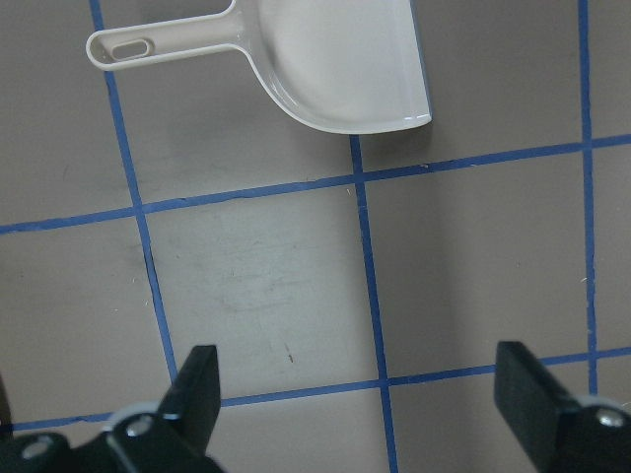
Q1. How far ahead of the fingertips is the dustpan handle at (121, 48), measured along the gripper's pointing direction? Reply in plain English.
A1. The gripper's remaining advance to be level with the dustpan handle at (121, 48) is 25.5 centimeters.

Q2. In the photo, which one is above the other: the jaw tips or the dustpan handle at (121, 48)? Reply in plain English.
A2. In the photo, the dustpan handle at (121, 48) is above the jaw tips.

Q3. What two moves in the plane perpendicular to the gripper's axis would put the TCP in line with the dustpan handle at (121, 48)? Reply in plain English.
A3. In the tool frame, pointing the fingers straight at the dustpan handle at (121, 48) calls for a shift of 18.6 centimeters to the left and 14.4 centimeters up.

